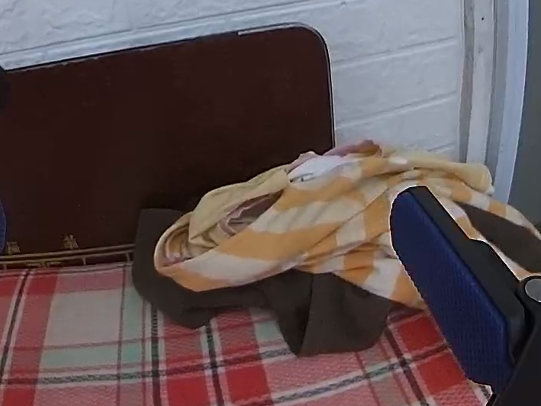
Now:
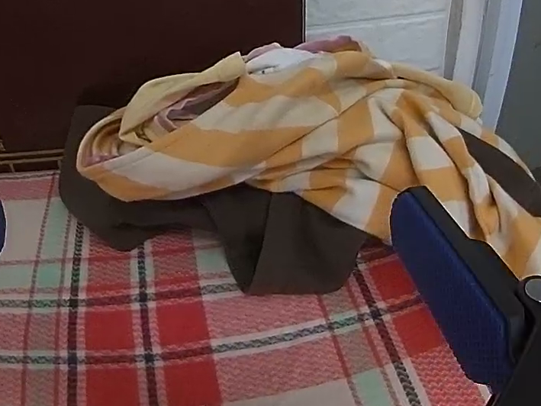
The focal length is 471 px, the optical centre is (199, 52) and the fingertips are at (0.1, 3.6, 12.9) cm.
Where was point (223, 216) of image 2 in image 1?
[275, 295]
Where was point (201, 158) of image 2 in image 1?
[257, 254]
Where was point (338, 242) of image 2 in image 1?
[370, 309]
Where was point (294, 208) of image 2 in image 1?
[332, 285]
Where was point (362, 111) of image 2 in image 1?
[384, 203]
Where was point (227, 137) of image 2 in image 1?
[276, 237]
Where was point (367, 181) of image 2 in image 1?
[390, 259]
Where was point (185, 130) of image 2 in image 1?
[243, 234]
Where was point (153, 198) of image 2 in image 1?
[219, 287]
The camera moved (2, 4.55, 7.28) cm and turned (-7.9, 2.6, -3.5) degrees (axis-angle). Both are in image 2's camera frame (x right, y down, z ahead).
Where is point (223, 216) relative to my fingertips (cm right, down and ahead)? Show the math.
Match in image 1: (275, 295)
Lens distortion: too large to triangulate
Depth by eye ≈ 33.9 cm
Right of the camera ≈ 1.8 cm
Down from the camera ≈ 12.3 cm
From the fingertips = (right, down, depth) - fingertips = (1.8, 12.3, 33.9) - (0.1, 3.6, 12.9) = (1.7, 8.7, 21.0) cm
Between the fingers? no
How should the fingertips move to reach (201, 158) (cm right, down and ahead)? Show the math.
Match in image 1: (257, 254)
Lens distortion: too large to triangulate
Depth by eye ≈ 32.5 cm
Right of the camera = (x - centre x) · depth / focal length = (201 - 199) · 32.5 / 471 = 0.1 cm
Down from the camera = (y - centre y) · depth / focal length = (158 - 52) · 32.5 / 471 = 7.3 cm
From the fingertips = (right, down, depth) - fingertips = (0.1, 7.3, 32.5) - (0.1, 3.6, 12.9) = (0.0, 3.7, 19.6) cm
Between the fingers? no
